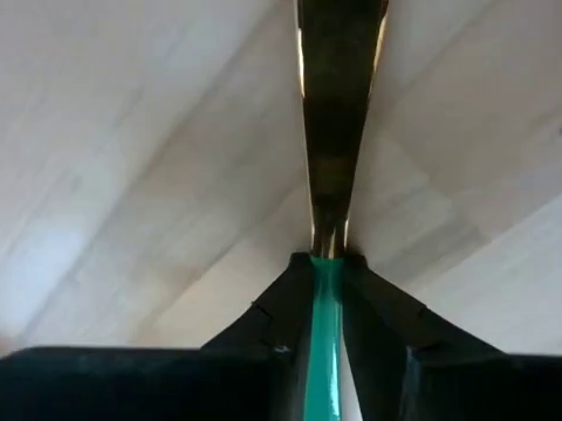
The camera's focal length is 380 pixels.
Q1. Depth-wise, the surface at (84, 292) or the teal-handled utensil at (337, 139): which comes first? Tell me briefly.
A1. Looks like the teal-handled utensil at (337, 139).

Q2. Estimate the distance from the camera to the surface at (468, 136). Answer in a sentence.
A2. It's roughly 81 mm from the lens.

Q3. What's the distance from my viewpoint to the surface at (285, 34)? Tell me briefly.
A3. 73 mm from the camera.

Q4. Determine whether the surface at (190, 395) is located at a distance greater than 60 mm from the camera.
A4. no

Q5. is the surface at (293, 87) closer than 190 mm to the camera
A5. yes

